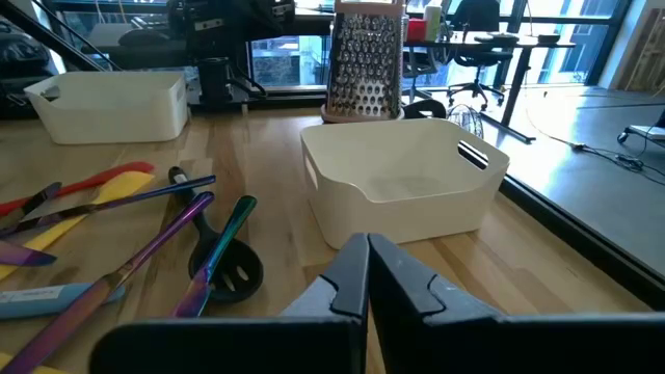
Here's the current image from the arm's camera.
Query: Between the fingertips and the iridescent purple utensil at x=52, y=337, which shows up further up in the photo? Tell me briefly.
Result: The fingertips are further up in the photo.
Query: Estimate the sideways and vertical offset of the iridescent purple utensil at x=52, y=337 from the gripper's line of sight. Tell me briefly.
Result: 7.9 in left and 4.5 in down, then it's aligned.
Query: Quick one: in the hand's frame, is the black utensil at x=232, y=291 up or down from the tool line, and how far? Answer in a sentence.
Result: The up/down offset of the black utensil at x=232, y=291 from the tool axis, in the gripper's frame, is 4.4 in down.
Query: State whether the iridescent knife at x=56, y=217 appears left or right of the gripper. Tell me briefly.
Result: Confirmed: left.
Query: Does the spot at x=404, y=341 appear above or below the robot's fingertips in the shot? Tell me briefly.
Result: The spot at x=404, y=341 appears below the robot's fingertips in the shot.
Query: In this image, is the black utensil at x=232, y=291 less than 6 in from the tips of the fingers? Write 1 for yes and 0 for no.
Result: 0
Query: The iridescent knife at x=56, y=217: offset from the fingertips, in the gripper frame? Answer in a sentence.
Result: The TCP reaches the iridescent knife at x=56, y=217 after a tool-frame translation of 11.7 in left, 3.6 in down and 8.2 in forward.
